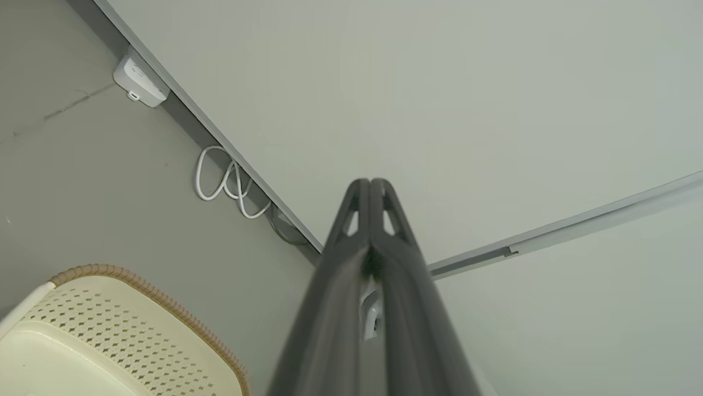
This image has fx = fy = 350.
Please compare the point at x=637, y=306 and the point at x=666, y=1 and say which is nearer to the camera.
[A] the point at x=666, y=1 [B] the point at x=637, y=306
-> A
Of the two, the point at x=541, y=324 and the point at x=568, y=39, which is closest to the camera?
[A] the point at x=568, y=39 [B] the point at x=541, y=324
-> A
In the actual world, the point at x=504, y=233 is how far from the point at x=568, y=39?
[A] 45.8 centimetres [B] 99.4 centimetres
-> A
Please compute the straight-line distance between the point at x=304, y=74 and the point at x=541, y=324.
[A] 567.8 centimetres [B] 315.6 centimetres [C] 175.4 centimetres [D] 97.5 centimetres
-> D
How far does the point at x=304, y=74 lie from the point of view of this shot?
[A] 40.2 centimetres [B] 63.5 centimetres
-> B
So how far away from us is the point at x=504, y=233 in this picture?
[A] 53.6 centimetres [B] 128.8 centimetres [C] 83.1 centimetres
-> C
The point at x=477, y=349 — depth?
[A] 244.2 centimetres [B] 115.0 centimetres [C] 54.2 centimetres [D] 25.5 centimetres
-> B
